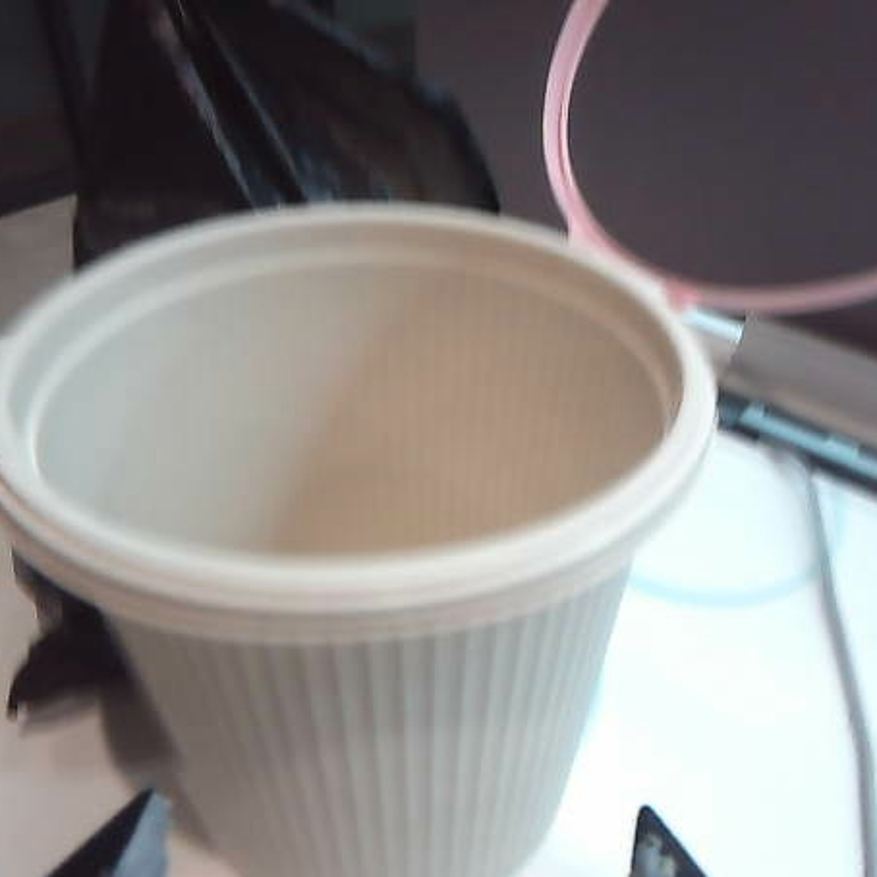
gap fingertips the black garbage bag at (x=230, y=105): 41 cm
